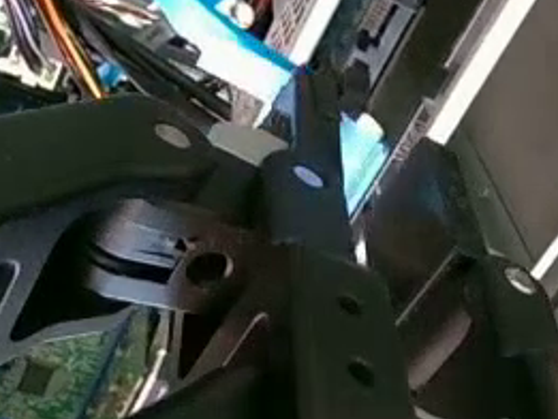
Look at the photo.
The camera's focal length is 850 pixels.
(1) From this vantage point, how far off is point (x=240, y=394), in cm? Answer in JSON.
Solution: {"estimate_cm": 8.2}
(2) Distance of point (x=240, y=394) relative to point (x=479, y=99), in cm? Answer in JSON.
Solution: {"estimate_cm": 27.7}
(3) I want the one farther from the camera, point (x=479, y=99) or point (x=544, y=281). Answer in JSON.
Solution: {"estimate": "point (x=479, y=99)"}
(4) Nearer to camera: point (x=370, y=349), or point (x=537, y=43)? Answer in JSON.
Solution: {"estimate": "point (x=370, y=349)"}
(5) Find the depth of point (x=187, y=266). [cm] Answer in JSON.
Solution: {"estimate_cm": 10.7}
